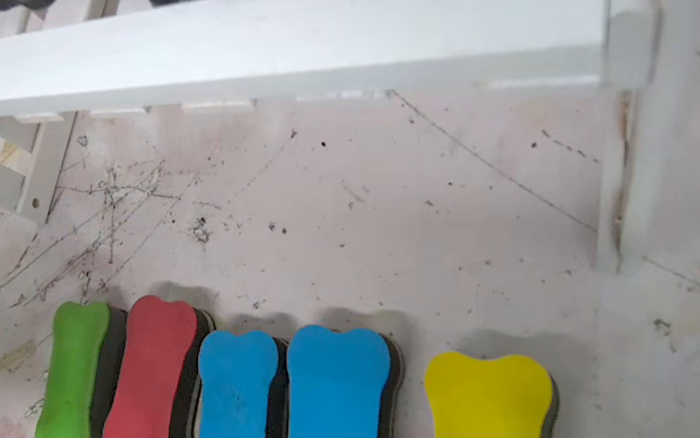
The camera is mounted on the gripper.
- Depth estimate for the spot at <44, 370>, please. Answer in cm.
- About 29.2 cm
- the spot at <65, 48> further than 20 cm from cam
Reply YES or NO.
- NO
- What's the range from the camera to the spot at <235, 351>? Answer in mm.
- About 241 mm
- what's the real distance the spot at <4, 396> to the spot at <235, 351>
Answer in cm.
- About 16.1 cm
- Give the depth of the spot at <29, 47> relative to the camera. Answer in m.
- About 0.148 m
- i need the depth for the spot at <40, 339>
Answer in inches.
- About 11.8 in
